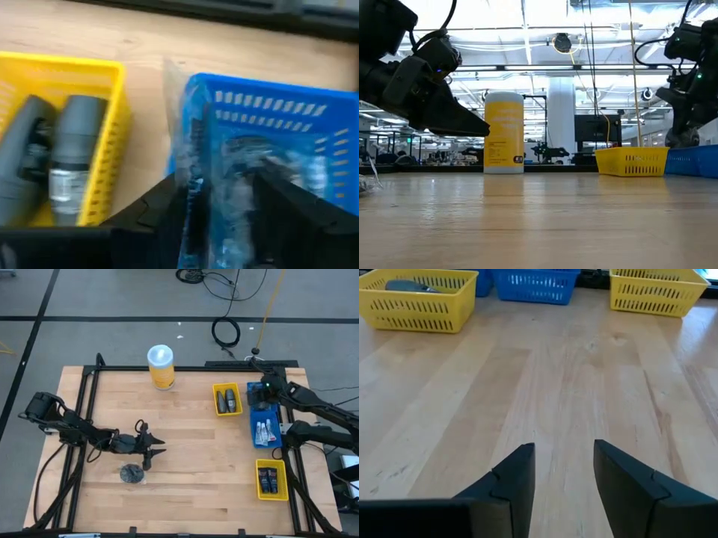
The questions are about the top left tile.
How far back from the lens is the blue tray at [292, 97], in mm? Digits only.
166
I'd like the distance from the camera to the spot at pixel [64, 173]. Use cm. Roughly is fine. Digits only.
19
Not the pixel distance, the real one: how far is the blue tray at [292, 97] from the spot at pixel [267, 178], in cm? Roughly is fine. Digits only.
10
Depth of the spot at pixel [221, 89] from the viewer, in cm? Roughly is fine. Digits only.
17
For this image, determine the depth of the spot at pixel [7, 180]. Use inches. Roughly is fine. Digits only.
8
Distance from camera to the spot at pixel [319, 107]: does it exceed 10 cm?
Yes.
